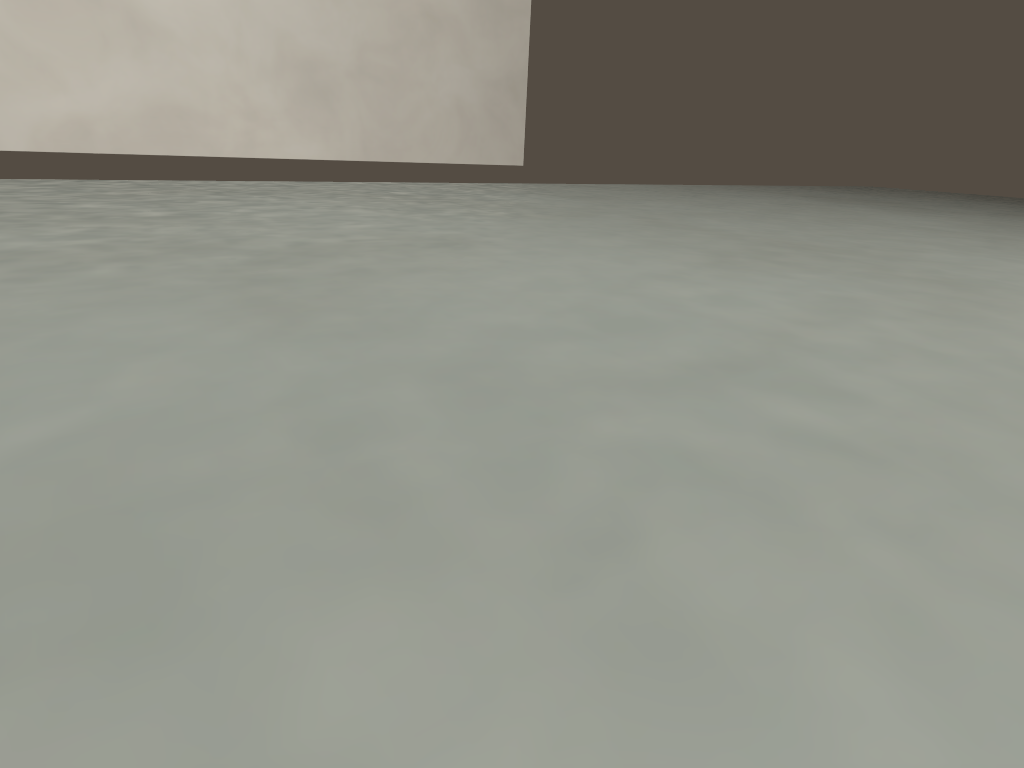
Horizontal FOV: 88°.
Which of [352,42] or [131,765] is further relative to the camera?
[352,42]

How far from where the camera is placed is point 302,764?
8.8 centimetres

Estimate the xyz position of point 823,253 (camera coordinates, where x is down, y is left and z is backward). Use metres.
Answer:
(-0.151, -0.360, -0.609)

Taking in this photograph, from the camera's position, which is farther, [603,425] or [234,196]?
[234,196]

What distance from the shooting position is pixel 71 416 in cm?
19.0

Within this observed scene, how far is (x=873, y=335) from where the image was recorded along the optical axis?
323 millimetres

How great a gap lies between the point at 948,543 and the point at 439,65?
10.346 ft

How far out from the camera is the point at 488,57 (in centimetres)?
287.0

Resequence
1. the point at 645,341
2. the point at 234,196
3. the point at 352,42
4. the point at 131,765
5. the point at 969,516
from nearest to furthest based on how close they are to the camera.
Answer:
the point at 131,765, the point at 969,516, the point at 645,341, the point at 234,196, the point at 352,42

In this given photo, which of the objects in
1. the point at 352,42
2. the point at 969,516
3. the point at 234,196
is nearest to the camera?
the point at 969,516

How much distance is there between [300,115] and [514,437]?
9.293 ft

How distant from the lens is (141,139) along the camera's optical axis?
2.226 m

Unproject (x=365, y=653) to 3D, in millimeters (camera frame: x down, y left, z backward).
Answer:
(55, 30, -107)

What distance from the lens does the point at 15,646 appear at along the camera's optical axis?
0.345ft

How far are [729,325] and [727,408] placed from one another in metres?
0.128

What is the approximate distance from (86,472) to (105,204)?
761 millimetres

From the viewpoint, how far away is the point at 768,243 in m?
0.663

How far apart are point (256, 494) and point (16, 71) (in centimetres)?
280.3

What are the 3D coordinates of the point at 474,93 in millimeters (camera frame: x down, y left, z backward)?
(-1599, 206, -2902)

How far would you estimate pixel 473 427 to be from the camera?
19.5 cm

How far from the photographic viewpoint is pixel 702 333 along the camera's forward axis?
312 millimetres

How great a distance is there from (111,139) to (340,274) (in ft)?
8.227

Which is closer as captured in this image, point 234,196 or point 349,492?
point 349,492
